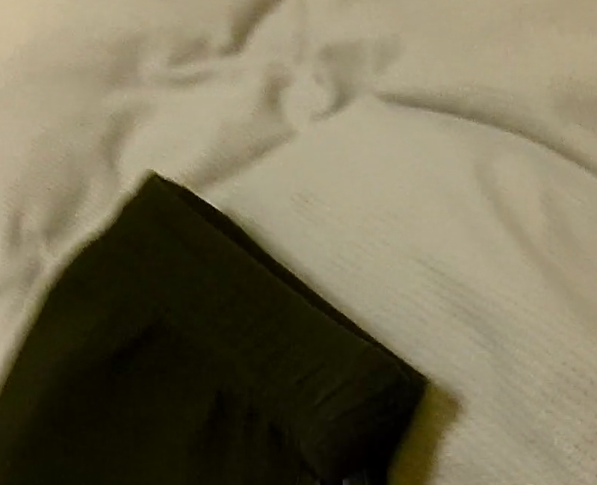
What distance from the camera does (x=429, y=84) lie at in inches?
10.82

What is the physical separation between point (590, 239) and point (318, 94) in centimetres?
18.5

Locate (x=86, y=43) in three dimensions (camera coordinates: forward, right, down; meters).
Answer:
(0.377, -0.154, -0.151)

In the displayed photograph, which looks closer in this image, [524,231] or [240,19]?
[524,231]

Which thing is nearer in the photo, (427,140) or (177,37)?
(427,140)

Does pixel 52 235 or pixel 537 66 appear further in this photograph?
pixel 52 235

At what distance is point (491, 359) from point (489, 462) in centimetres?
3.8

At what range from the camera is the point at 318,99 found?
322 mm

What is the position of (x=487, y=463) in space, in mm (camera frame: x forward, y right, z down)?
(170, 64, 73)

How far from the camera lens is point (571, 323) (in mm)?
181

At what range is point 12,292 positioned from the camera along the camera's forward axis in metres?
0.370

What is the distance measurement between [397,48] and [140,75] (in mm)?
162

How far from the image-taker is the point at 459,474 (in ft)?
0.567

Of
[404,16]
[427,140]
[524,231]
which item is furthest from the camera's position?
[404,16]

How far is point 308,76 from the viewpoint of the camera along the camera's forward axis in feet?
1.091

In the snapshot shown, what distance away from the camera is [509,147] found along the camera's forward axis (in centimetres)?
22.8

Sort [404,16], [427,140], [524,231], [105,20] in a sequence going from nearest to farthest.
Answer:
1. [524,231]
2. [427,140]
3. [404,16]
4. [105,20]

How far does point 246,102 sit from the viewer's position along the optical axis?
0.330 meters

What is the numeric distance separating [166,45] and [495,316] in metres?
0.270

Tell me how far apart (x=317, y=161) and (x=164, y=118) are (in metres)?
0.109

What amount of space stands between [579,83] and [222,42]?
219 millimetres

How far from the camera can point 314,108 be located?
1.047ft

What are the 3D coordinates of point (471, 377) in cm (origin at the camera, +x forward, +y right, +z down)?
(19.1, 6.2, 4.7)
